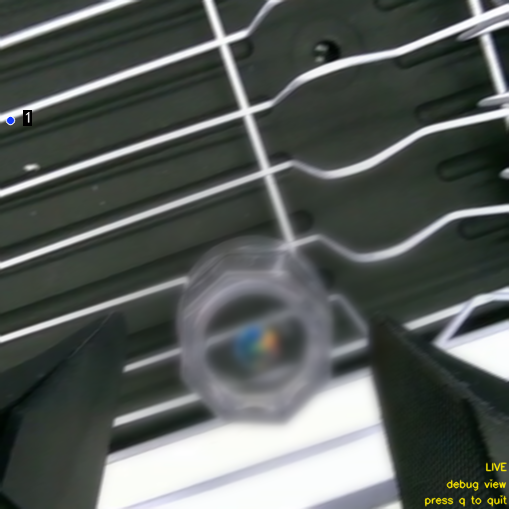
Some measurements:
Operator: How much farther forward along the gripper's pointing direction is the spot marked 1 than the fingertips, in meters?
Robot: 0.111
